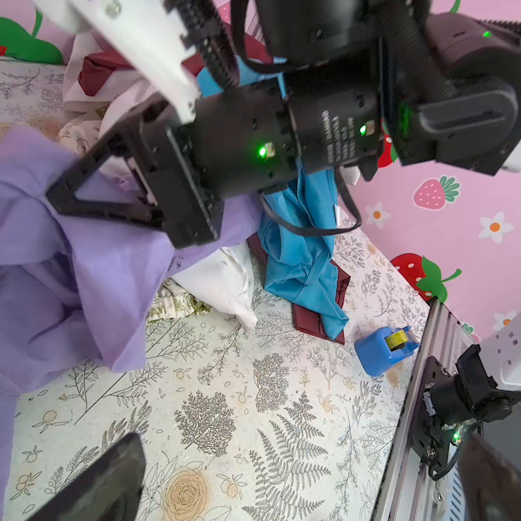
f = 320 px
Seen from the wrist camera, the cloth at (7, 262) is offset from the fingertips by 0.164 metres to the left.
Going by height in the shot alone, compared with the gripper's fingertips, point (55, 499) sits lower.
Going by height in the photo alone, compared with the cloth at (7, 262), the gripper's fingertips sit lower.
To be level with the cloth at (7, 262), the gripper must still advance 0.100 metres.
